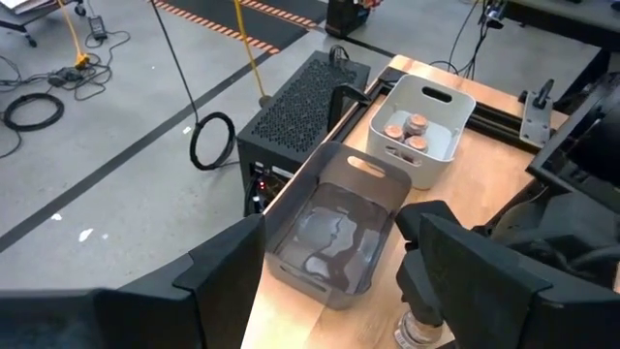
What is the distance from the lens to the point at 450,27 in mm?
2723

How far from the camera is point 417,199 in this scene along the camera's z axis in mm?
506

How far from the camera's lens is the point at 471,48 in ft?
8.18

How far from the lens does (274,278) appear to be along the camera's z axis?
1.323 feet

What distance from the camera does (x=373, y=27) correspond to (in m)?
2.62

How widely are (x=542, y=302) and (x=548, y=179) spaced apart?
0.17 m

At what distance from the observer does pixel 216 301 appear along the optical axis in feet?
0.22

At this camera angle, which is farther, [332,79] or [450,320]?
[332,79]

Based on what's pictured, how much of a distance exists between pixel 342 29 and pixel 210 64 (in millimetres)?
1074

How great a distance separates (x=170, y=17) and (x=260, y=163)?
2.29 m

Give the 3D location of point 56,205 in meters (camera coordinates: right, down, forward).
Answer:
(-1.152, 0.123, 1.397)

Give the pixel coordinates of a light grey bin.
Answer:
[426, 120]

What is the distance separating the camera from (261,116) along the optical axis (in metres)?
1.01

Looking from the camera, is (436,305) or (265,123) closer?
(436,305)

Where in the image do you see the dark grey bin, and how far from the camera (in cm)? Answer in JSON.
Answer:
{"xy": [334, 228], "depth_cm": 45.7}

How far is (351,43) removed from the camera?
2.48 meters

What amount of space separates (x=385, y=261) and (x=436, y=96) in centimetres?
35.1

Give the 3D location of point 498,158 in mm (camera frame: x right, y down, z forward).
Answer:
(346, -36, 580)

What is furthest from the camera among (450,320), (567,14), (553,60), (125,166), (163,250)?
(553,60)
